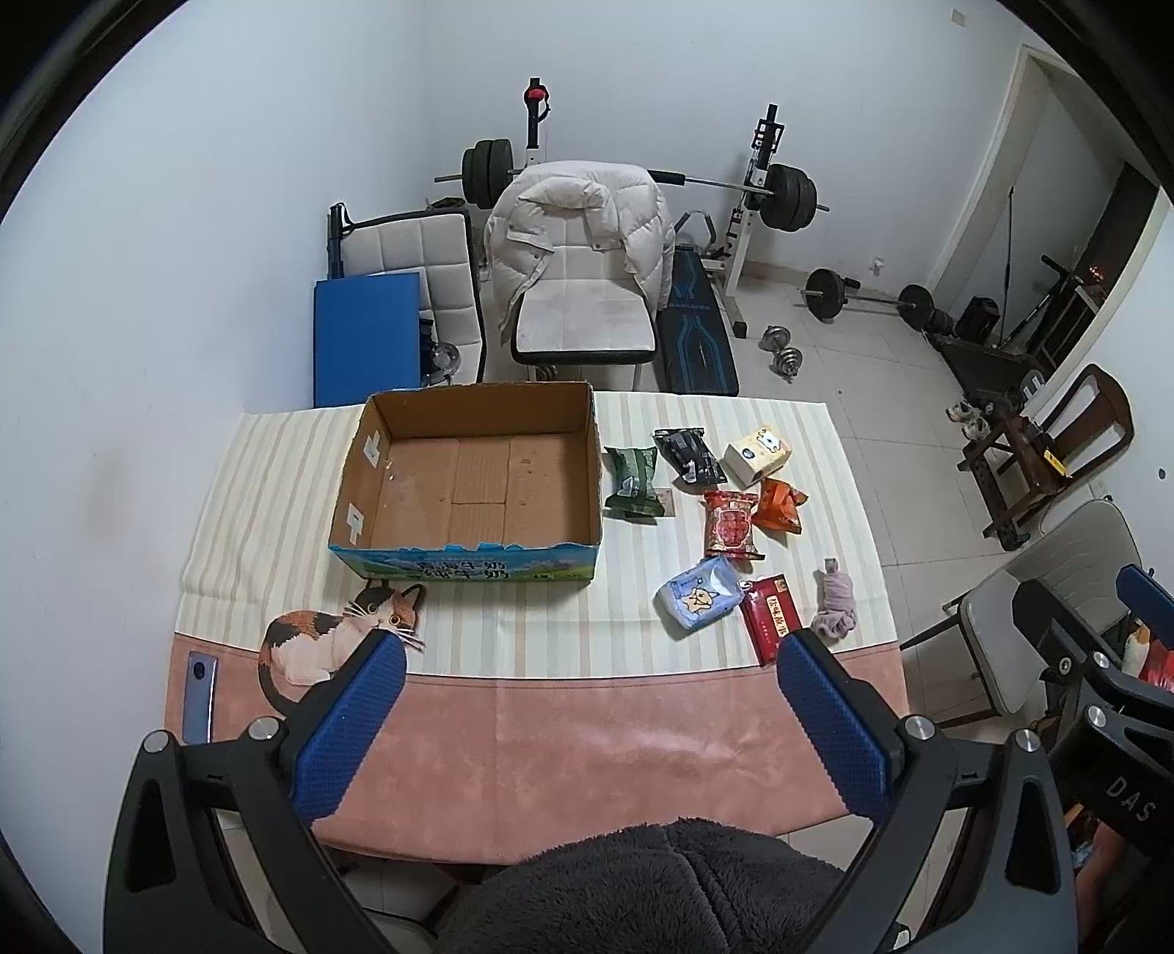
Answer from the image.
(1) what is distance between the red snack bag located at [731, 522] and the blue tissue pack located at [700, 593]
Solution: The blue tissue pack located at [700, 593] lies at a distance from the red snack bag located at [731, 522] of about 11.7 cm.
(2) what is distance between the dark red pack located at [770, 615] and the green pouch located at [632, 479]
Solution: The green pouch located at [632, 479] lies at a distance from the dark red pack located at [770, 615] of about 26.5 cm.
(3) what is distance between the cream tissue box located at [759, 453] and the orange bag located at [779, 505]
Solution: The orange bag located at [779, 505] lies at a distance from the cream tissue box of about 8.6 cm.
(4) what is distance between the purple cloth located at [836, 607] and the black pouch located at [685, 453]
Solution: The black pouch located at [685, 453] lies at a distance from the purple cloth of about 31.1 cm.
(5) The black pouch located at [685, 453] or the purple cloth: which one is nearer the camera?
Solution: Between the black pouch located at [685, 453] and the purple cloth, the lens is nearest to the purple cloth.
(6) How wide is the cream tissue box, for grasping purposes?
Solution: From the image, the width of the cream tissue box is estimated at 6.8 cm.
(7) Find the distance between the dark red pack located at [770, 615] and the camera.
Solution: By my estimate, the dark red pack located at [770, 615] is 52.9 cm from the camera.
